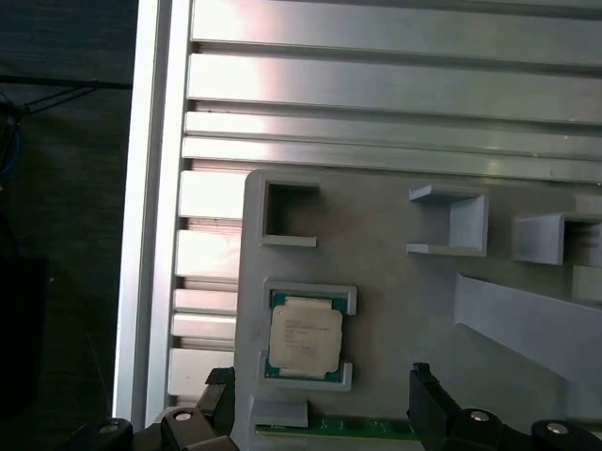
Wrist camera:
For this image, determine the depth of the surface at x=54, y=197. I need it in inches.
44.1 in

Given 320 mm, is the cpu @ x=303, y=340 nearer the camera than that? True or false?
true

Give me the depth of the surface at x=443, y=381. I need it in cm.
24.1 cm

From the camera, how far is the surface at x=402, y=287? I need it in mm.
242 mm

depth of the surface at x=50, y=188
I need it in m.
1.121 m

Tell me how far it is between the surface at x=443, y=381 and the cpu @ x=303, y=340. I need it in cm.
9.8 cm

